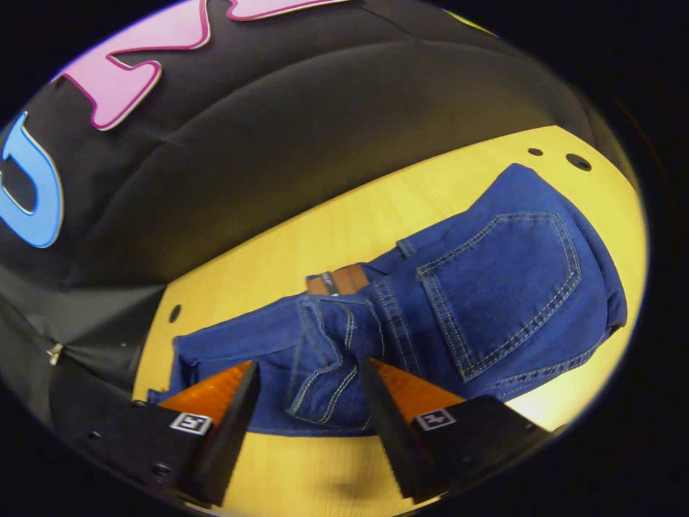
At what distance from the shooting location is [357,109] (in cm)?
25.8

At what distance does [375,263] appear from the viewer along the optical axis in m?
0.272

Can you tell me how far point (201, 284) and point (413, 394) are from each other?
487mm

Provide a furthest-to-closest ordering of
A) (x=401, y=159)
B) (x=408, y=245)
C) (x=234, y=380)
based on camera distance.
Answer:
(x=401, y=159)
(x=408, y=245)
(x=234, y=380)

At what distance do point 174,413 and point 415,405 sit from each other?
0.340ft

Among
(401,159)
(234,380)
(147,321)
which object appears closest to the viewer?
(234,380)

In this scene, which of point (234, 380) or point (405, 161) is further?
point (405, 161)

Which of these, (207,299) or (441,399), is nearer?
(441,399)

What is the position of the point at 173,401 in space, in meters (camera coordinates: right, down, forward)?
(-0.076, 0.078, 0.065)

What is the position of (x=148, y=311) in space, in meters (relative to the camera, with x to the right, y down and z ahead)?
(-0.693, 0.220, 0.583)

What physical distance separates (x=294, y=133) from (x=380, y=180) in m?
0.181

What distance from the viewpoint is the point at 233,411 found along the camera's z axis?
0.070 meters

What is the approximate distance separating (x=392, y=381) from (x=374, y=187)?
35.7 centimetres

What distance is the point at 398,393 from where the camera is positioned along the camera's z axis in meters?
0.095

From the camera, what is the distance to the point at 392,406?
3.27 inches

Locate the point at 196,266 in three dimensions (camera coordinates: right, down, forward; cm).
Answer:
(-36.7, 2.0, 49.0)

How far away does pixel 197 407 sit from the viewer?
6.7cm

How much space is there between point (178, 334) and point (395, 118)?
0.600 m

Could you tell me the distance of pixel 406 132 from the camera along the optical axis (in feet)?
1.011

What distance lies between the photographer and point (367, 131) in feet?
0.972

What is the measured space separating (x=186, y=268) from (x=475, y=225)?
0.607 meters

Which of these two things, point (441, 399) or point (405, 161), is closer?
point (441, 399)

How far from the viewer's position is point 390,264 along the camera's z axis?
26.1 cm
